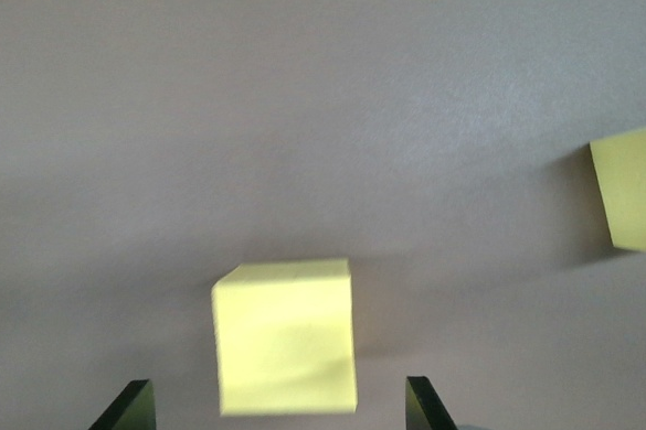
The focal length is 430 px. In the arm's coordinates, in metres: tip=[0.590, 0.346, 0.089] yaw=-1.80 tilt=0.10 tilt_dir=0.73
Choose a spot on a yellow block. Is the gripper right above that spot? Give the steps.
Yellow block: at (282, 315)
Going straight down, the gripper lands at: (289, 359)
Gap right in the picture ≈ -0.003 m
Gap up in the picture ≈ 0.020 m
Picture right, in the arm's axes = (cos(yaw), sin(yaw)) = (cos(-1.80), sin(-1.80)) = (-0.227, -0.974)
Picture up, in the arm's axes = (-sin(yaw), cos(yaw)) = (0.974, -0.227)
Move = gap right × picture right + gap up × picture up = -0.003 × (-0.227, -0.974) + 0.020 × (0.974, -0.227) = (0.020, -0.002) m
New position = tip + move = (0.590, 0.346) + (0.020, -0.002) = (0.610, 0.344) m
Distance to move = √(0.020² + (-0.002)²) = 0.02010 m
Lined up (within 0.02 m)? 0.02010 ≥ 0.02, so no
